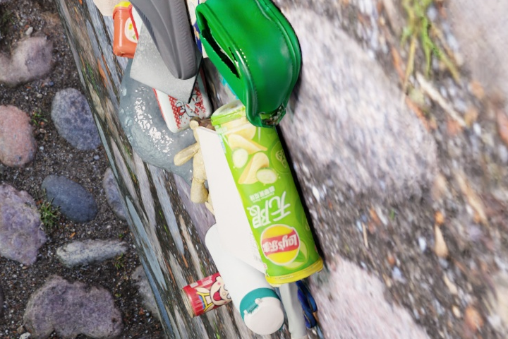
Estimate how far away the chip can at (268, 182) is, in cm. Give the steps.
Edges: (235, 100), (298, 280)
Physical size across the view ≈ 22.5 cm
Size in the image = sqrt((298 - 235)^2 + (280 - 100)^2) = 191 px
Focal length ≈ 650 px
Depth = focal length * physical size / size in the image = 650 * 22.5 / 191 = 76.6 cm
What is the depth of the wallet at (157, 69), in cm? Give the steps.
Edges: (135, 50), (195, 78)
Physical size across the view ≈ 9.2 cm
Size in the image = sqrt((195 - 135)^2 + (78 - 50)^2) = 66 px
Depth = focal length * physical size / size in the image = 650 * 9.2 / 66 = 90.6 cm
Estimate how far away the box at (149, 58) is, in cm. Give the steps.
Edges: (132, 9), (209, 115)
Physical size across the view ≈ 19.5 cm
Size in the image = sqrt((209 - 132)^2 + (115 - 9)^2) = 131 px
Depth = focal length * physical size / size in the image = 650 * 19.5 / 131 = 96.8 cm
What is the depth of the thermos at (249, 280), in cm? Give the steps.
Edges: (212, 225), (274, 332)
Physical size across the view ≈ 19.1 cm
Size in the image = sqrt((274 - 212)^2 + (332 - 225)^2) = 124 px
Depth = focal length * physical size / size in the image = 650 * 19.1 / 124 = 100.1 cm
